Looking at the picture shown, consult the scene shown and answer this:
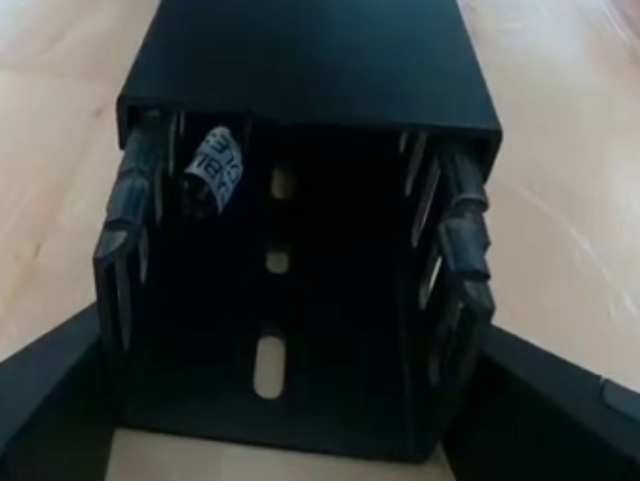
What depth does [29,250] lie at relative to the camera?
121 mm

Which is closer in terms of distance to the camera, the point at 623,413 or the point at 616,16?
the point at 623,413

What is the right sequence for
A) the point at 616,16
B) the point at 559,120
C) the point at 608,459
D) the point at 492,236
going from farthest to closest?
the point at 616,16
the point at 559,120
the point at 492,236
the point at 608,459

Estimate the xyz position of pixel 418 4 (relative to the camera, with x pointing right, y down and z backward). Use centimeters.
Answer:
(1.7, -4.3, -11.4)

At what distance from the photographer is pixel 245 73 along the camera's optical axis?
0.094 metres

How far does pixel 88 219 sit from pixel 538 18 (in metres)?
0.184

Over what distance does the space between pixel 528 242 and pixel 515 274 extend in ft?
0.040

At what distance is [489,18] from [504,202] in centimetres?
10.5

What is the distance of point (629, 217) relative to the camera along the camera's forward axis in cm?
15.8

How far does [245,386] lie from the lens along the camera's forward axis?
4.04 inches

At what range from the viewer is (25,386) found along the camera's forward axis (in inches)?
2.65

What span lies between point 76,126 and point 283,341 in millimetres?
86

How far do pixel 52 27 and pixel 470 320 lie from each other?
17.0 centimetres

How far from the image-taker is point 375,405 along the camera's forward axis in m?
0.104

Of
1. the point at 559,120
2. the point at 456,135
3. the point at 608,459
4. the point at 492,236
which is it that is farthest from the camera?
the point at 559,120

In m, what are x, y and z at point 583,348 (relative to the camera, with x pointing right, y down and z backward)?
(0.049, 0.020, -0.126)

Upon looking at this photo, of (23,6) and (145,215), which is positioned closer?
(145,215)

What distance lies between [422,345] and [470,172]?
3.3 cm

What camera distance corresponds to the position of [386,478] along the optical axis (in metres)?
0.101

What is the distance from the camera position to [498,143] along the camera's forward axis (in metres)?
0.090

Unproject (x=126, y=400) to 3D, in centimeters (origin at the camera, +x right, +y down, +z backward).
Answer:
(-3.1, 2.6, -9.7)

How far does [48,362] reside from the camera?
0.074m

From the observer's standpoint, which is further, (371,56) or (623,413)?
(371,56)
